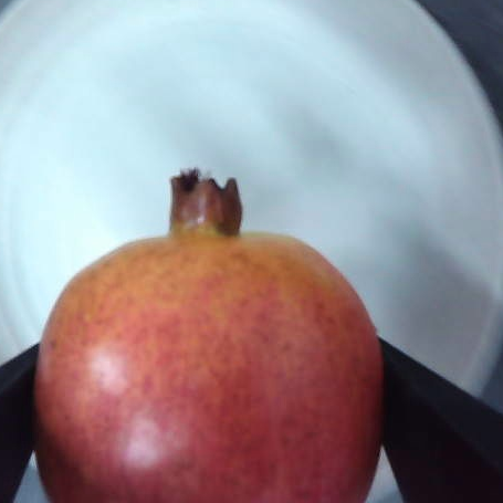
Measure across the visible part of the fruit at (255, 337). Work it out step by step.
Actual size: about 6.4 cm
Edge pixels: (43, 337), (375, 337)
Size in pixels = 375 - 43 = 332 px
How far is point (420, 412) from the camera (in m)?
0.084
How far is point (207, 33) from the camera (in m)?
0.193
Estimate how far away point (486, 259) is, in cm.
17.3
